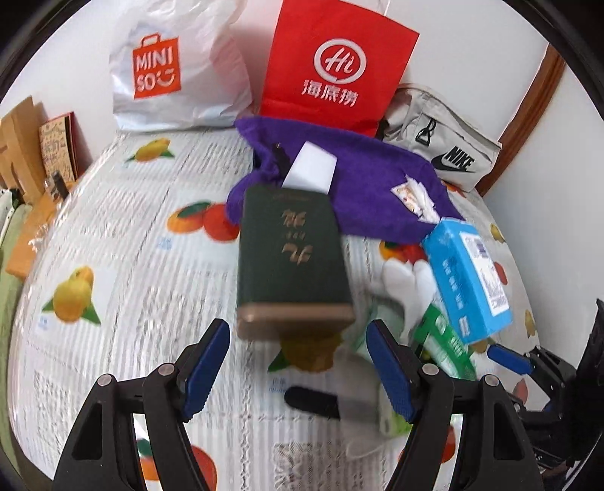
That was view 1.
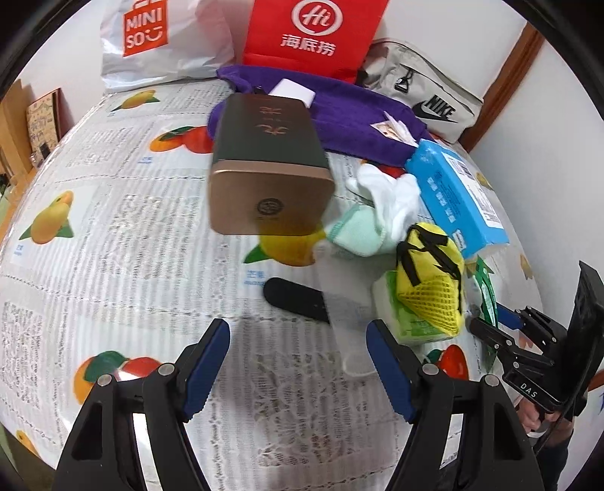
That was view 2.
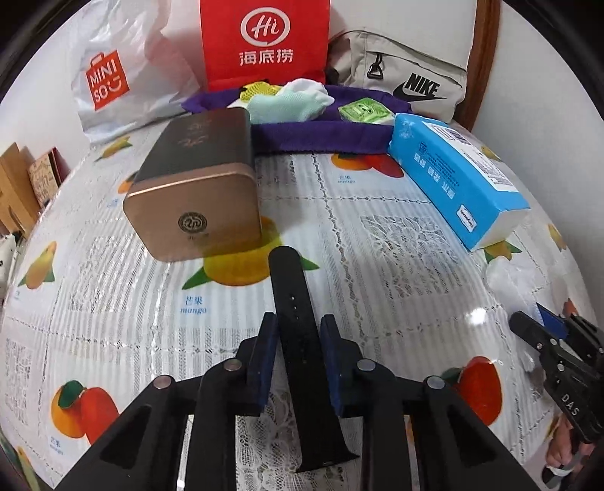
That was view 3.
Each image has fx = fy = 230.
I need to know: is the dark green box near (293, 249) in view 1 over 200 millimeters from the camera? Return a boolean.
False
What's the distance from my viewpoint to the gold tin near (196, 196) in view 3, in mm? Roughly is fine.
111
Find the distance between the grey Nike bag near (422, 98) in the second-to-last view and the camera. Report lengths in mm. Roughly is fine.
351
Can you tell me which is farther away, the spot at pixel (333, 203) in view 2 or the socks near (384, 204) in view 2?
spot at pixel (333, 203) in view 2
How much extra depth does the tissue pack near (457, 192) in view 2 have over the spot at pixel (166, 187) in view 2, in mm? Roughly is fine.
32
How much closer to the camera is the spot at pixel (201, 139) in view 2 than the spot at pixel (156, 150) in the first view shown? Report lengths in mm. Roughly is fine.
65
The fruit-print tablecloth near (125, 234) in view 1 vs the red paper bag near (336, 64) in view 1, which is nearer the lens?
fruit-print tablecloth
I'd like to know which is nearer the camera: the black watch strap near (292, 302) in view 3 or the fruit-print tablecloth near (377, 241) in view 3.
black watch strap
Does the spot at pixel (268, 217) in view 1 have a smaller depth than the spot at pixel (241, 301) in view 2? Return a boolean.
False
